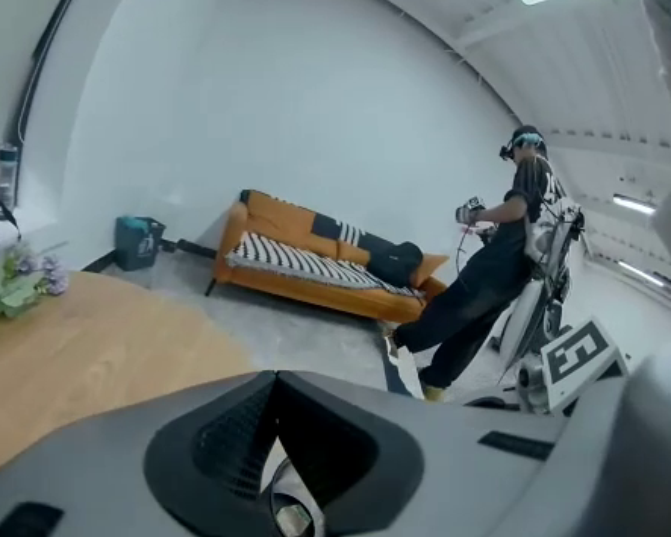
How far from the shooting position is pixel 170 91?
3.030 ft

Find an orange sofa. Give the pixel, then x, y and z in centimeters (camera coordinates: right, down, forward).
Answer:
(317, 258), at (-11.5, -6.3, 146.5)

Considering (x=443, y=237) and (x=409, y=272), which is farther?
(x=443, y=237)

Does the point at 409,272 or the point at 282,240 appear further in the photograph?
the point at 409,272

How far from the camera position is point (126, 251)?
917 millimetres

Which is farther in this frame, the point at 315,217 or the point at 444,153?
the point at 444,153

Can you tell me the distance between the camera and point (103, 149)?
561 millimetres

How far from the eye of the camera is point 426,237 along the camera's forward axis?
2336 mm

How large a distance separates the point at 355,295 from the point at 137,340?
1255mm

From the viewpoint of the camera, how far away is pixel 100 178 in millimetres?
608

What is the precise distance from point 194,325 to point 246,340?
749 millimetres

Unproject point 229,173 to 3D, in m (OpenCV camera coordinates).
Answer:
(-0.754, -0.710, 1.472)

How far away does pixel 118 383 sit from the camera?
0.177 meters

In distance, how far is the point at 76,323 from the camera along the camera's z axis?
0.618 ft

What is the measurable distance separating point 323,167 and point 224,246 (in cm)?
106.3

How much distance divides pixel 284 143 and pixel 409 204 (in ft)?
4.098

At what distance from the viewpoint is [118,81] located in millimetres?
470

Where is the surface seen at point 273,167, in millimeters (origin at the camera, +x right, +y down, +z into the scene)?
(-442, -766, 1581)
